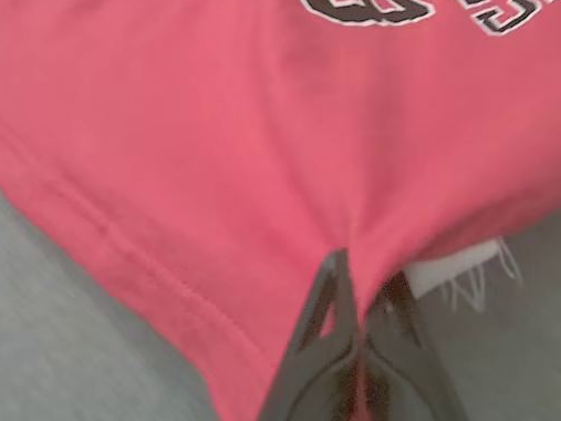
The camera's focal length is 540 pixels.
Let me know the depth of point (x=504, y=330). approx. 166 mm
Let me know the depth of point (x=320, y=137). approx. 179 mm
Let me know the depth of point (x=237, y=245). approx. 172 mm
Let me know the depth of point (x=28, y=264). approx. 179 mm
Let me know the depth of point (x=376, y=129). approx. 182 mm
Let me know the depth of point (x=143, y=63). approx. 239 mm
